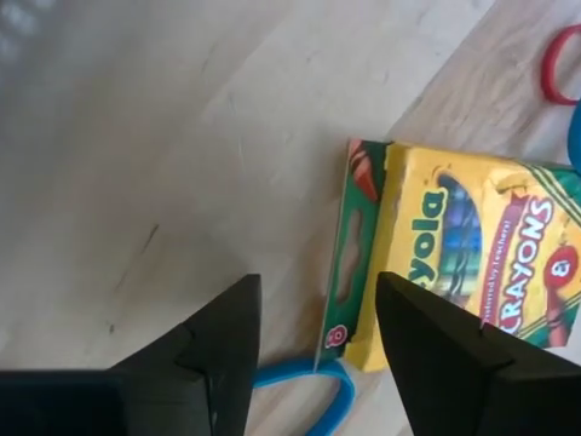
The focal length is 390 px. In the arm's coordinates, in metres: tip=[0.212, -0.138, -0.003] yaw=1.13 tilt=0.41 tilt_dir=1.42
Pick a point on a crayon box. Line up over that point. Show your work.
Crayon box: at (467, 273)
Going straight down, the gripper lands at: (311, 279)
Gap right in the image: about 0.050 m
Gap up in the image: about -0.001 m
Image right, in the arm's axes = (cos(yaw), sin(yaw)) = (cos(1.13), sin(1.13)) = (0.427, 0.904)
Image up, in the arm's axes = (-sin(yaw), cos(yaw)) = (-0.904, 0.427)
Move = gap right * image right + gap up * image up = 0.050 * (0.427, 0.904) + (-0.001) * (-0.904, 0.427) = (0.022, 0.045) m
Goal = tip + move = (0.212, -0.138) + (0.022, 0.045) = (0.234, -0.093) m
Distance to move = sqrt(0.022^2 + 0.045^2) = 0.050 m
Lined up before moving (within 0.02 m)? 0.050 >= 0.02, so no
